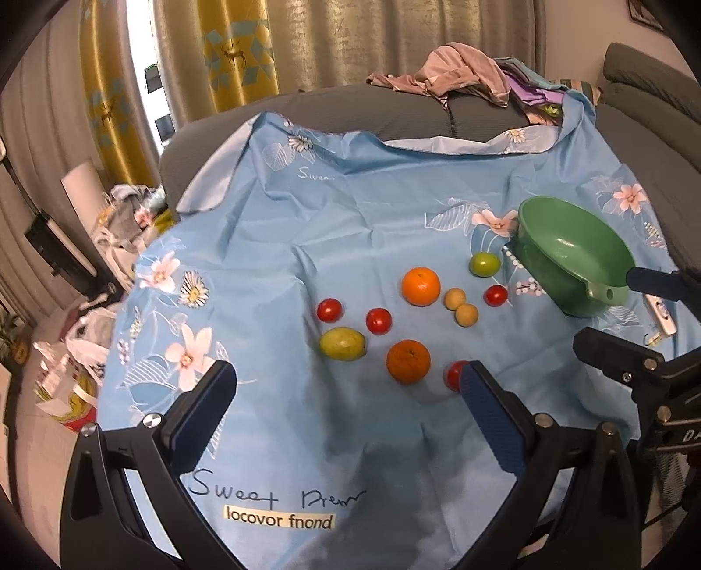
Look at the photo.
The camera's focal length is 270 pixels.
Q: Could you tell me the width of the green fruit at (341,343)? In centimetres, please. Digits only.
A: 4.5
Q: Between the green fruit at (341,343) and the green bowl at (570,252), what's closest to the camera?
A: green fruit
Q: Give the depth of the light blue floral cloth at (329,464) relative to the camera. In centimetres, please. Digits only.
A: 17.0
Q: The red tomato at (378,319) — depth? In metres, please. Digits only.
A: 0.279
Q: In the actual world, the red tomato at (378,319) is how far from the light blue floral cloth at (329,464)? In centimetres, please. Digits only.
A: 15.4
